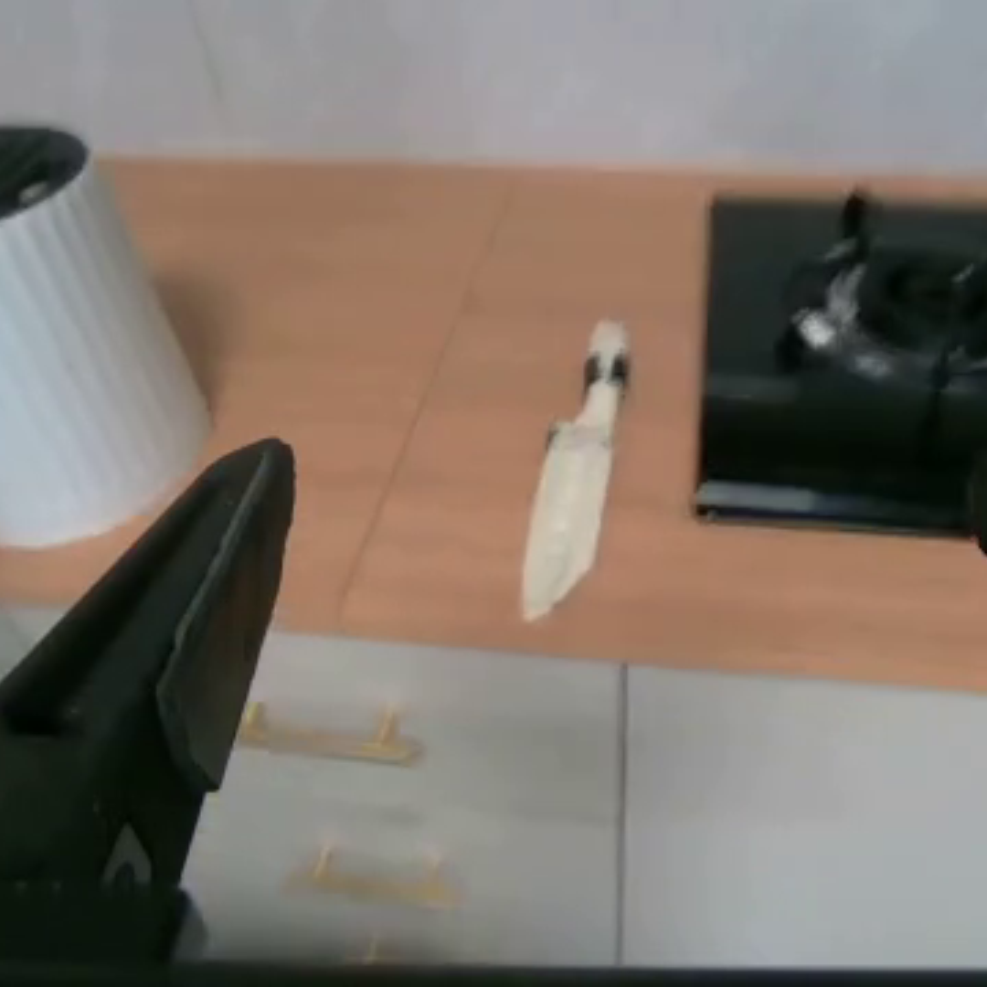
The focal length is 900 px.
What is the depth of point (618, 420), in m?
0.597
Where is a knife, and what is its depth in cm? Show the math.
Position in the image: (571, 511)
Edge pixels: (542, 465), (609, 477)
Apparent size = √((609 − 542)² + (477 − 465)²) = 68 px
True size ≈ 4.3 cm
Distance = focal length × true size / apparent size = 900 × 4.3 / 68 = 56.9 cm
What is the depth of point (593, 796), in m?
0.641
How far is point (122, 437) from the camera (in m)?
0.510
